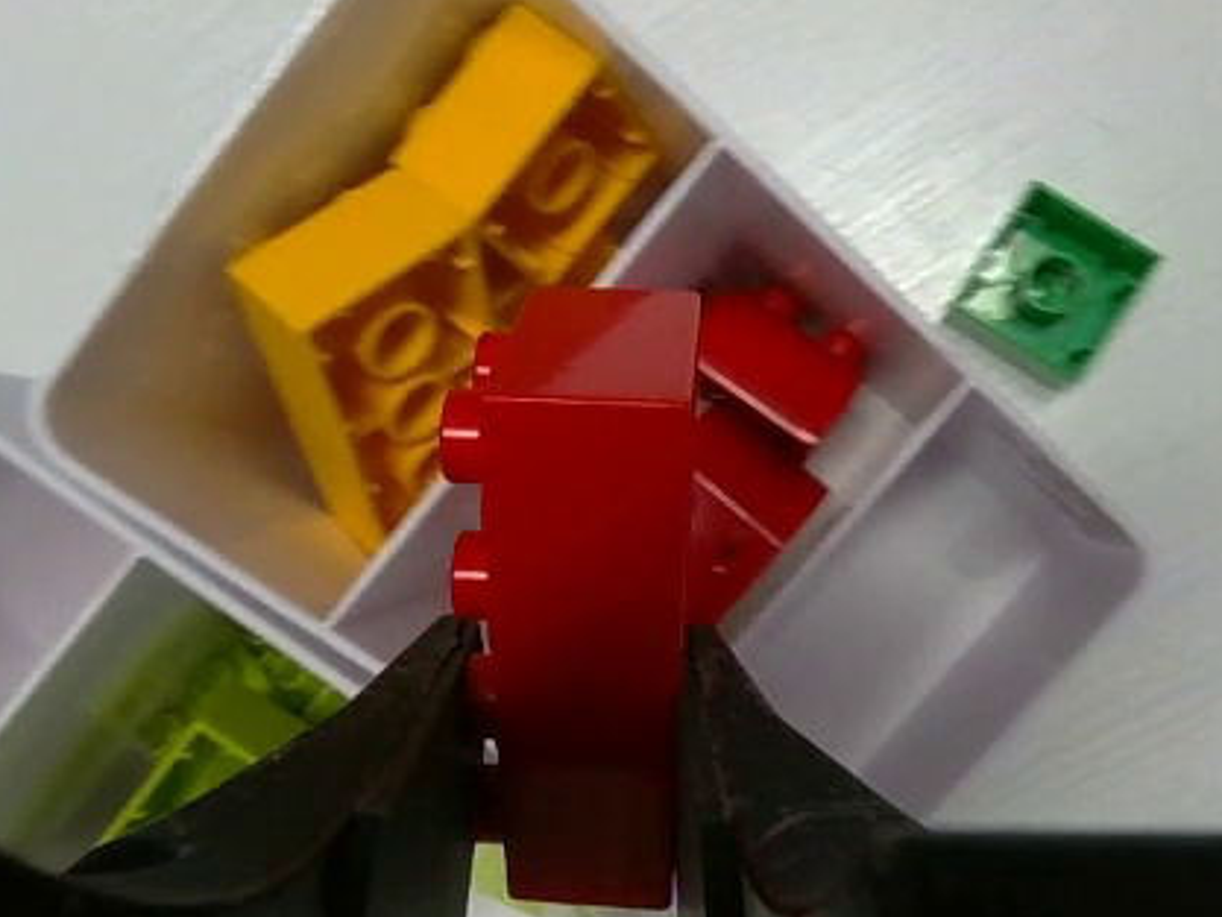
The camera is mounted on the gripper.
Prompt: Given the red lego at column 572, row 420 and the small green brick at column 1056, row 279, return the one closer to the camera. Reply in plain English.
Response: The red lego is nearer the lens.

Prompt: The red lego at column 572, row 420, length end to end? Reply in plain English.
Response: 2.8 in, roughly.

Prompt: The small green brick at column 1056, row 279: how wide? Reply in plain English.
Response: About 1.2 in.

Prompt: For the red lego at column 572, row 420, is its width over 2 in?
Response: No.

